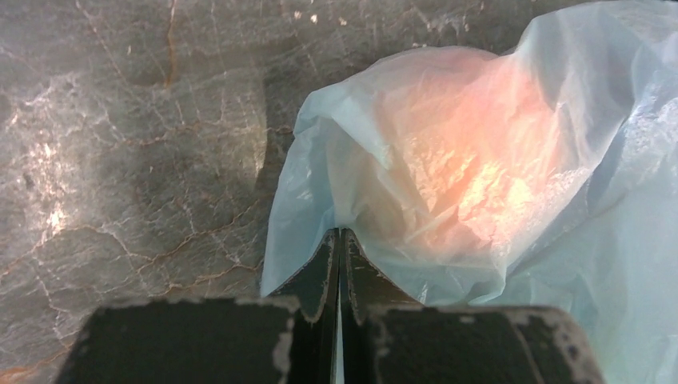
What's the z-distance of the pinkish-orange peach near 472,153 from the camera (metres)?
0.119
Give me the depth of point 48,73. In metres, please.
0.101
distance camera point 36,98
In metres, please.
0.101
